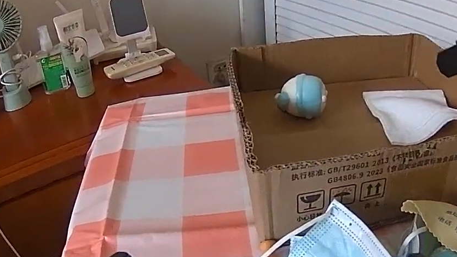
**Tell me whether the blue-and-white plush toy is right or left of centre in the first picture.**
Right

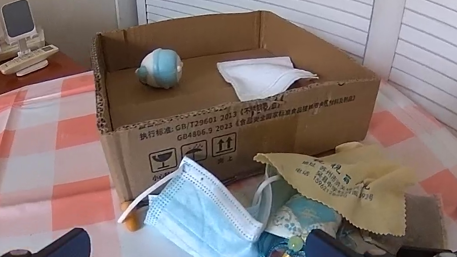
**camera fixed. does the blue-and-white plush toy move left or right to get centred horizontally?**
Right

